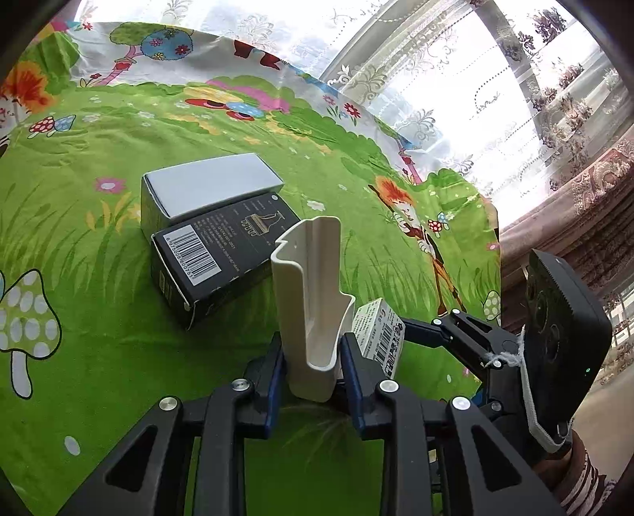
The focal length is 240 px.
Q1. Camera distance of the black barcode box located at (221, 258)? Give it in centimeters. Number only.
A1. 10.3

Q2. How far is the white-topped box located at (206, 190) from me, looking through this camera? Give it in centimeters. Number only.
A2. 11.3

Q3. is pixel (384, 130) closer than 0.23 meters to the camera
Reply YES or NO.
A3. NO

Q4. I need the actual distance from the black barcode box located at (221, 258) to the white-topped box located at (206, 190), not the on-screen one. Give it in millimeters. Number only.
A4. 41

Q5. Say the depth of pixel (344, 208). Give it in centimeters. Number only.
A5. 26.0

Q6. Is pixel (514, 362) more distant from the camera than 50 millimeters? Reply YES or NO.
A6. YES

